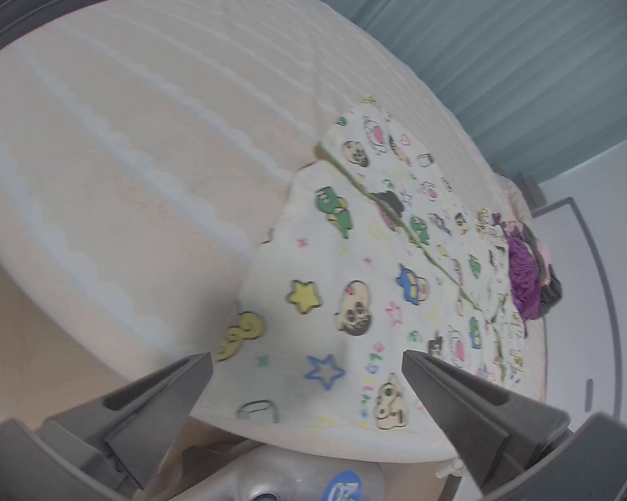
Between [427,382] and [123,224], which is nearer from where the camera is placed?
[427,382]

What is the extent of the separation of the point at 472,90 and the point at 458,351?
156.5cm

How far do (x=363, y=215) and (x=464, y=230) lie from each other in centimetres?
28.8

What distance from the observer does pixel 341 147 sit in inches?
9.03

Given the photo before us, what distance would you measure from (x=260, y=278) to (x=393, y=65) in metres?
0.959

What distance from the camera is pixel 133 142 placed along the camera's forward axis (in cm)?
11.5

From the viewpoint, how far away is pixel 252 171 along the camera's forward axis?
161mm

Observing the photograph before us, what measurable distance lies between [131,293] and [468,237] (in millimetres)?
485

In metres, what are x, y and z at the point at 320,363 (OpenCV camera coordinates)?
(0.005, 0.077, 0.133)

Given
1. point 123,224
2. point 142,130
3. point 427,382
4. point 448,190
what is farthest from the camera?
point 448,190

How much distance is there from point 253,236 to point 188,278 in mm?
51

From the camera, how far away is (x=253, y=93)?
195 mm

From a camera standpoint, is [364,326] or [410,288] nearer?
[364,326]

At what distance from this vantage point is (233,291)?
0.124m

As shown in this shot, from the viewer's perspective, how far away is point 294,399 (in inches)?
4.78

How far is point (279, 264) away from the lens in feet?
0.449

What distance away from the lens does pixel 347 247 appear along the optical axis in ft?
0.576

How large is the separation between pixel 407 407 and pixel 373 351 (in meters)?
0.078

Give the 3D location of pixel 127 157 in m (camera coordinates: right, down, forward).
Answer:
(-0.129, -0.066, 0.110)

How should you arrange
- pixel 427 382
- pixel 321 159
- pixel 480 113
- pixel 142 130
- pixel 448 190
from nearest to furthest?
pixel 427 382 → pixel 142 130 → pixel 321 159 → pixel 448 190 → pixel 480 113

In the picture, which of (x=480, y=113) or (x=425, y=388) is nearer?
(x=425, y=388)

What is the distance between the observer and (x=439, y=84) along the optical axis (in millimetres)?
1006

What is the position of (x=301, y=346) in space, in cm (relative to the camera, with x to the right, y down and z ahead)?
(-0.8, 6.2, 13.0)
